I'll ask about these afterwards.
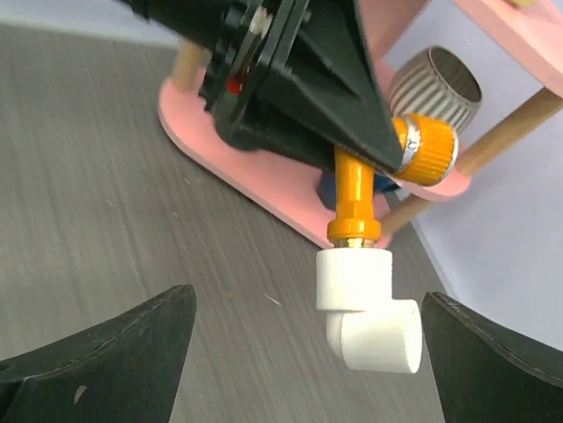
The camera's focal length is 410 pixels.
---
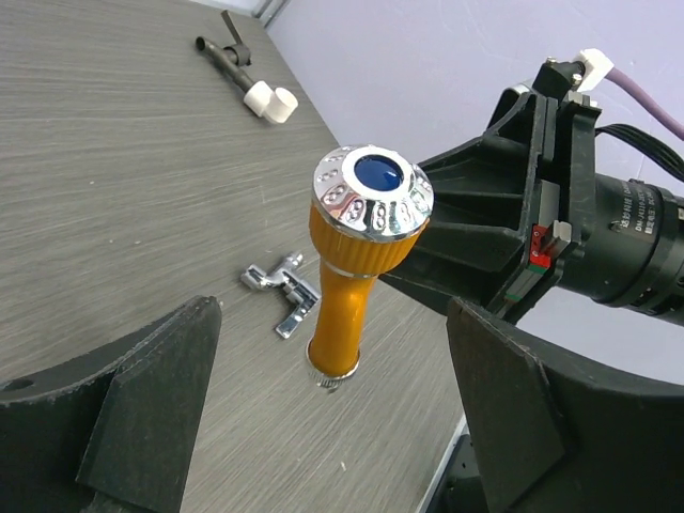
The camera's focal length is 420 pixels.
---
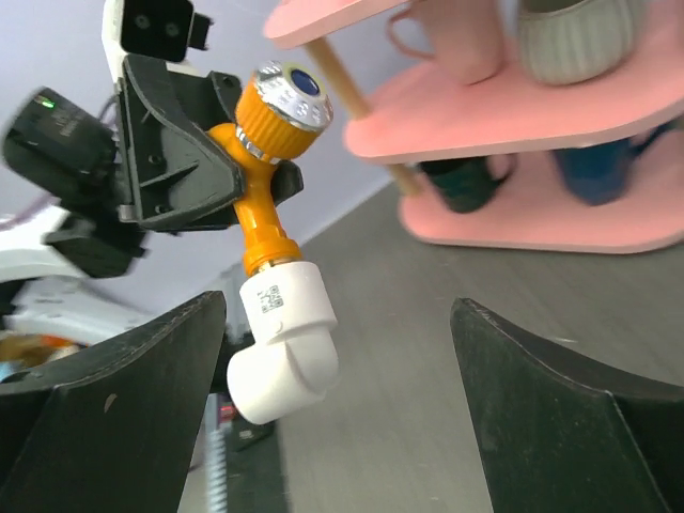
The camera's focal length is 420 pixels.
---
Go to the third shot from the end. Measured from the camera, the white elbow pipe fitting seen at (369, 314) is 18.4 centimeters away.
